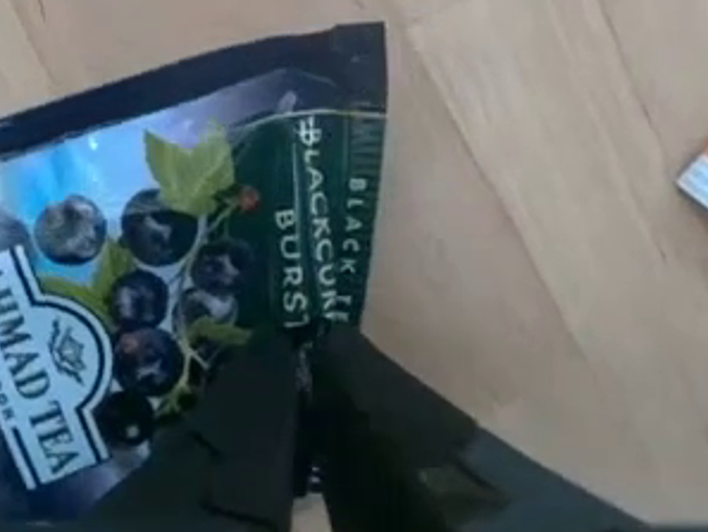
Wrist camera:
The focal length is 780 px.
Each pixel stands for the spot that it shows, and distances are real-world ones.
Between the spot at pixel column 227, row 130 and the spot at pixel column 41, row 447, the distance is 45 mm.
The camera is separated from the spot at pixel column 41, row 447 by 90 mm.
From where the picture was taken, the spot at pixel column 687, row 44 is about 101 mm away.
